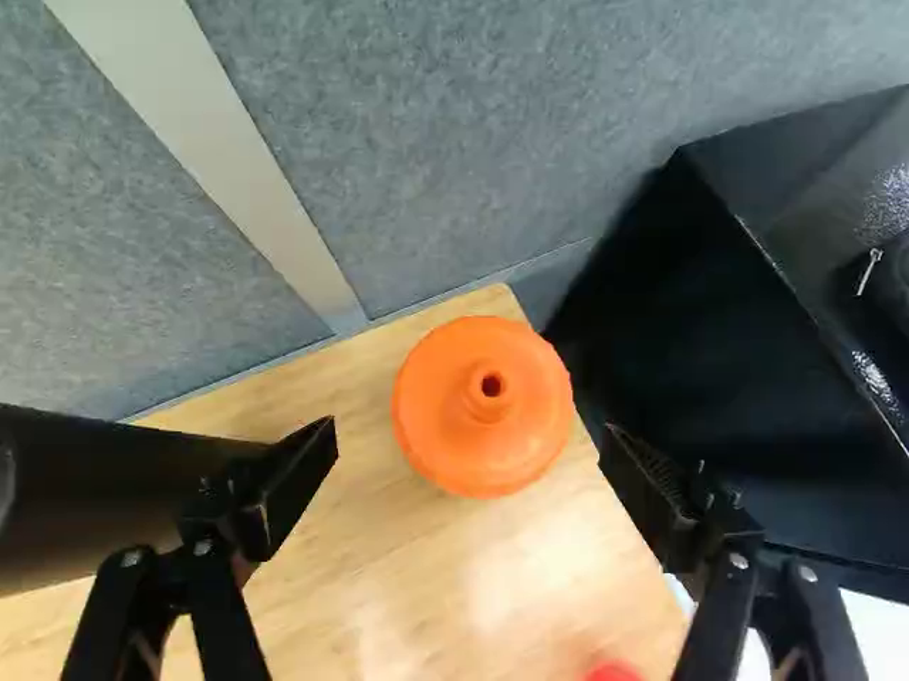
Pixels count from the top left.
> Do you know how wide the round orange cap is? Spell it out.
Seven centimetres
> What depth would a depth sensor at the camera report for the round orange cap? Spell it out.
Eleven centimetres
